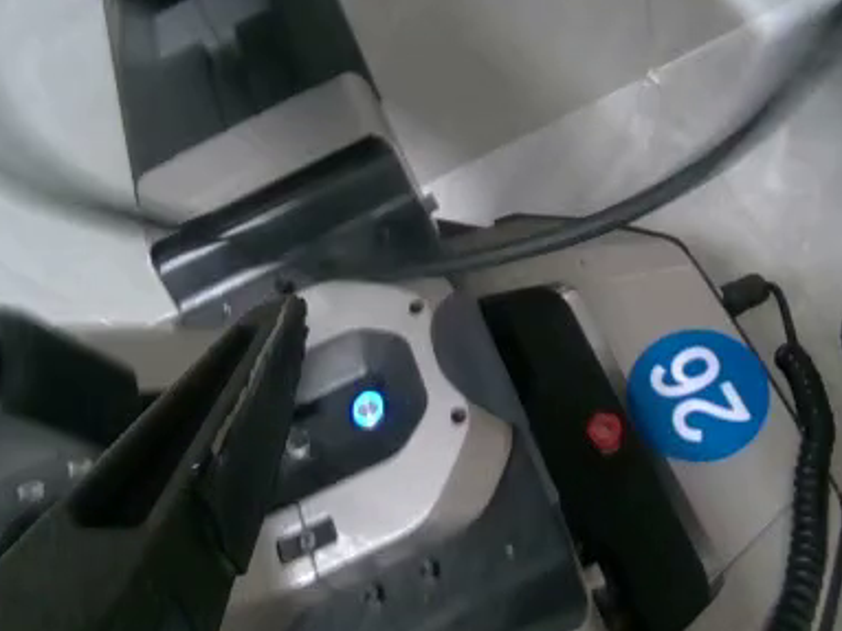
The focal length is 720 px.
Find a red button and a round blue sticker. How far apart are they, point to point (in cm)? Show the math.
Red button: pixel (601, 432), depth ≈ 50.3 cm
Round blue sticker: pixel (711, 396), depth ≈ 50.1 cm
Difference in the image plane ≈ 8.0 cm
Depth difference = 50.3 - 50.1 = 0.2 cm
Total distance = √(difference in the image plane² + depth difference²) = √(8.0² + 0.2²) = 8.0 cm
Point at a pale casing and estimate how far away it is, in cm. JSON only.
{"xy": [467, 449], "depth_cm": 30.8}
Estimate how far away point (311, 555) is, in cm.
30.9
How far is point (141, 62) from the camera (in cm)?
42.4
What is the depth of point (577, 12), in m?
0.814
